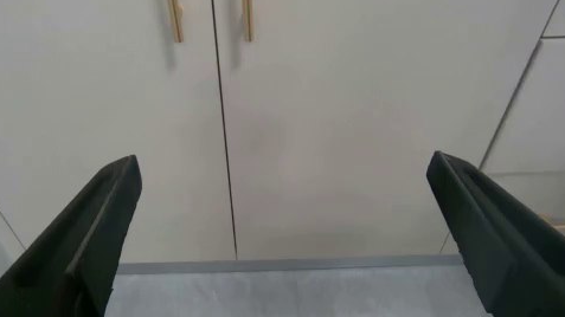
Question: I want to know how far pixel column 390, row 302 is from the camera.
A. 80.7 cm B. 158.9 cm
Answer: A

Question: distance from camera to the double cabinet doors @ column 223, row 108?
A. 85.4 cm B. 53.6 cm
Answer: B

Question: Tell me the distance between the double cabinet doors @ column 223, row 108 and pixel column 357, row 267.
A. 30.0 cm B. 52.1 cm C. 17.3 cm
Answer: B

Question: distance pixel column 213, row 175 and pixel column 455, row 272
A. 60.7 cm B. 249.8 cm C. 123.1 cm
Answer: A

